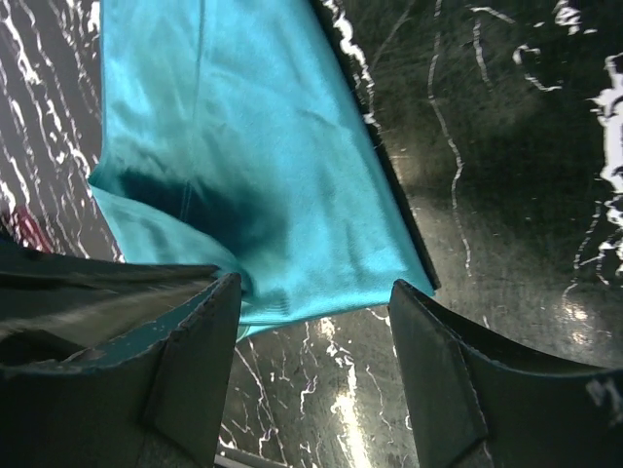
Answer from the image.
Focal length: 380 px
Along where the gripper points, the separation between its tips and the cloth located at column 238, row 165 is 0.113 metres.
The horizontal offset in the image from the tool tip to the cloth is 0.047 metres to the left.
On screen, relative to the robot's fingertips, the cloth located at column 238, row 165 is higher.
